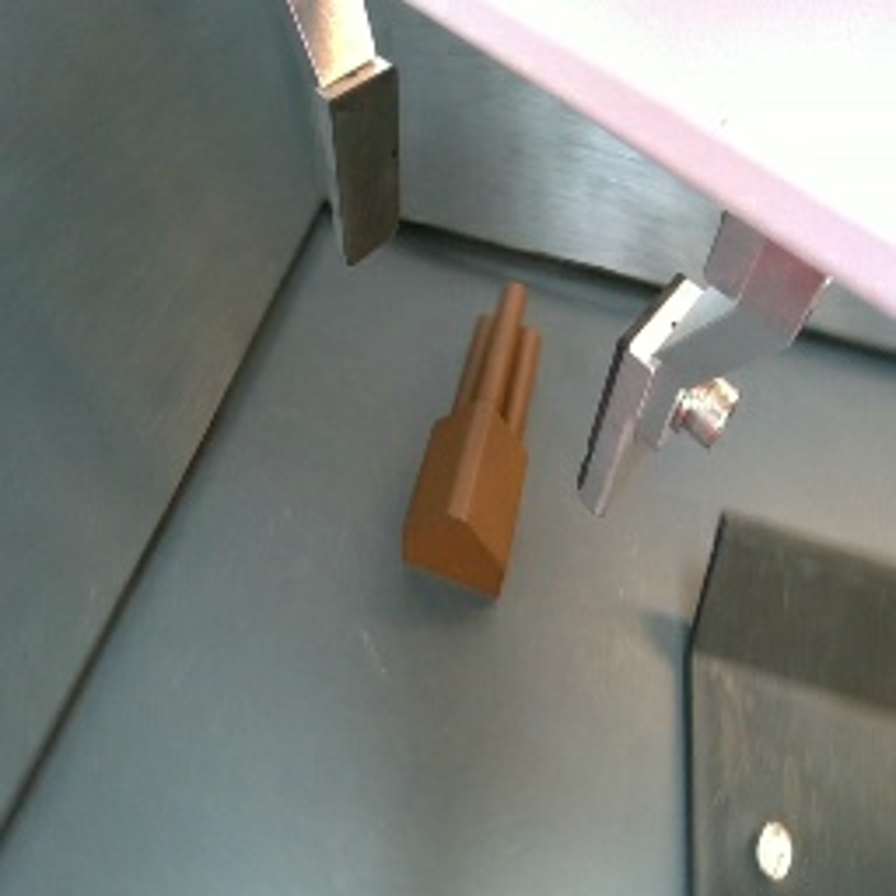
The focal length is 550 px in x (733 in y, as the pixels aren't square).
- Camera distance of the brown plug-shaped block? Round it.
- 19 centimeters
